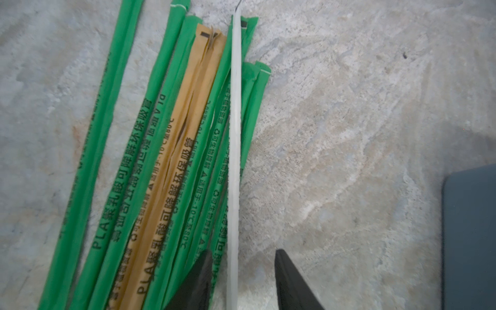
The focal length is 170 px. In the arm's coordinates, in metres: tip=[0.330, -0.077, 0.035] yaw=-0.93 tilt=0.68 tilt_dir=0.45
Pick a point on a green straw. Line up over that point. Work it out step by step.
Green straw: pixel (68, 249)
Where the gripper would land: (241, 246)
Error right in the image: about -0.100 m
Error up in the image: about 0.002 m
Image right, in the arm's axes = (cos(yaw), sin(yaw)) = (cos(-0.93), sin(-0.93)) = (0.598, -0.802)
Image up, in the arm's axes = (-sin(yaw), cos(yaw)) = (0.802, 0.598)
Move = error right * image right + error up * image up = -0.100 * (0.598, -0.802) + 0.002 * (0.802, 0.598) = (-0.058, 0.081) m
Goal = tip + move = (0.330, -0.077) + (-0.058, 0.081) = (0.272, 0.004) m
Length of the move = sqrt((-0.058)^2 + 0.081^2) = 0.100 m
Lined up already (within 0.02 m)? 0.100 >= 0.02, so no
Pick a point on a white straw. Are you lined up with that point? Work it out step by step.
White straw: pixel (235, 117)
Where the gripper would land: (241, 246)
Error right in the image: about -0.005 m
Error up in the image: about 0.080 m
Image right, in the arm's axes = (cos(yaw), sin(yaw)) = (cos(-0.93), sin(-0.93)) = (0.598, -0.802)
Image up, in the arm's axes = (-sin(yaw), cos(yaw)) = (0.802, 0.598)
Move = error right * image right + error up * image up = -0.005 * (0.598, -0.802) + 0.080 * (0.802, 0.598) = (0.061, 0.052) m
Goal = tip + move = (0.330, -0.077) + (0.061, 0.052) = (0.391, -0.025) m
Length of the move = sqrt(0.061^2 + 0.052^2) = 0.080 m
Lined up (within 0.02 m)? 0.080 >= 0.02, so no
